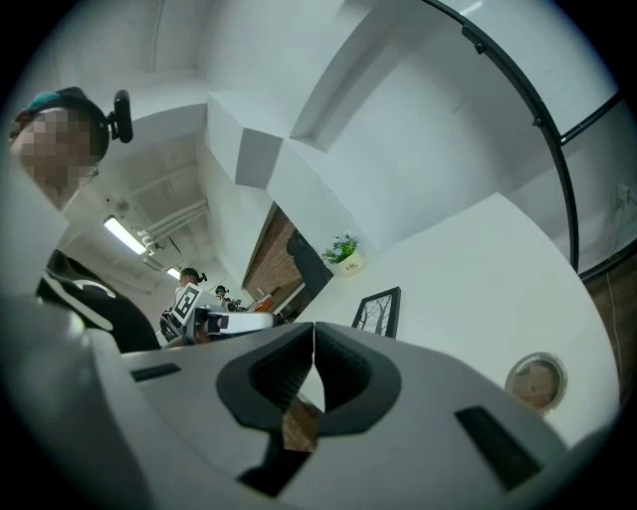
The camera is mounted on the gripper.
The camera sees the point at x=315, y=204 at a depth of 0.76 m.
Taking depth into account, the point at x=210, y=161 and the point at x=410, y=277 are 2.23 m apart.
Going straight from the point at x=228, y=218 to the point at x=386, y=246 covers 2.11 m.
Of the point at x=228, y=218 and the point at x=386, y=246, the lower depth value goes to the point at x=386, y=246.
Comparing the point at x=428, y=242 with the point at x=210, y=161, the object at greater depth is the point at x=210, y=161.
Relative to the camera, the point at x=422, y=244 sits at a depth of 0.43 m.
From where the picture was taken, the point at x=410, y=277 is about 0.35 m away.
